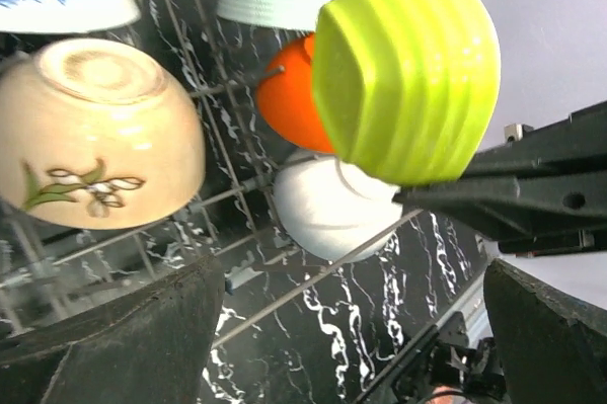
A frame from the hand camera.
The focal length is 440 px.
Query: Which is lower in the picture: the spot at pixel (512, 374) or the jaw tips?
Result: The spot at pixel (512, 374).
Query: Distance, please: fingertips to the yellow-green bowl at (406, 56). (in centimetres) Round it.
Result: 8 centimetres.
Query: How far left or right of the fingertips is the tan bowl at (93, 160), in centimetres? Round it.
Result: 13 centimetres left.
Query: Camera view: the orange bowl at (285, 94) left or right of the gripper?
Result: Left.
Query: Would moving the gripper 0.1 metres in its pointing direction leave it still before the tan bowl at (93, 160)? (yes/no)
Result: No.
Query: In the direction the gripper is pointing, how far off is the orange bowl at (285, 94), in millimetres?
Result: 200 millimetres.
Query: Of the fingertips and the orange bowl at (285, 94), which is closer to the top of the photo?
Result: The orange bowl at (285, 94).
